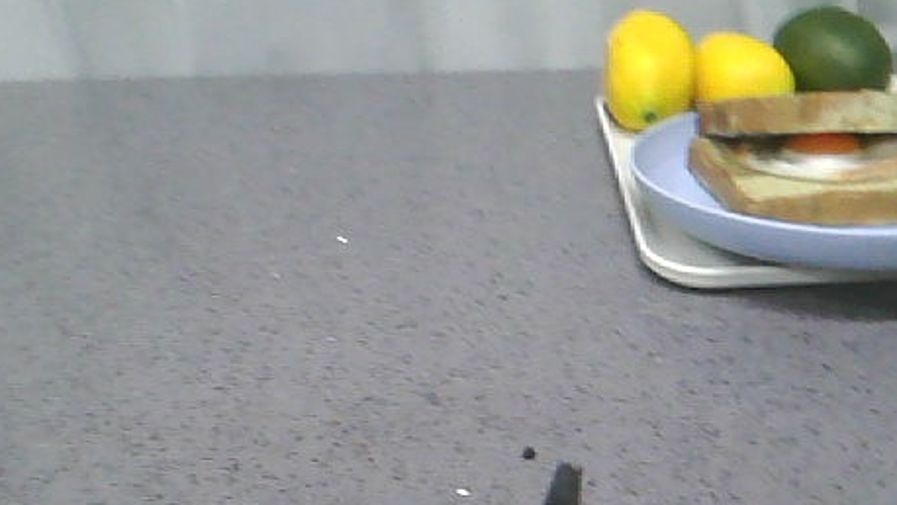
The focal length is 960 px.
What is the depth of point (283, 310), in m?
0.481
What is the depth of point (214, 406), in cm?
41.7
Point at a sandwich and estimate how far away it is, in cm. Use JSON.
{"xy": [829, 159], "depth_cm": 50.3}
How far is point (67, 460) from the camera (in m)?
0.388
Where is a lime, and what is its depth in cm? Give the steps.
Location: (835, 47)
Opposite edges: (778, 49), (888, 46)
Span in pixels = sqrt((888 - 778)^2 + (49 - 46)^2) = 110 px
Real span ≈ 6.9 cm
Distance = focal length * real span / span in pixels = 960 * 6.9 / 110 = 60.2 cm
